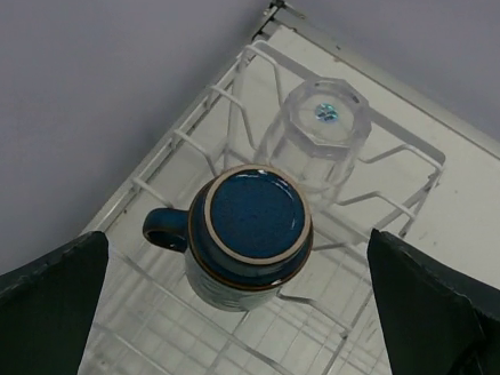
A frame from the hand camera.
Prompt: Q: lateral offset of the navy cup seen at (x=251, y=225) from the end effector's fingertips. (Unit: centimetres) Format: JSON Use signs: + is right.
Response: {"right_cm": 0.5}

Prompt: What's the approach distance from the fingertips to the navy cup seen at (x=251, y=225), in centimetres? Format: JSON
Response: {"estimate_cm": 4.3}

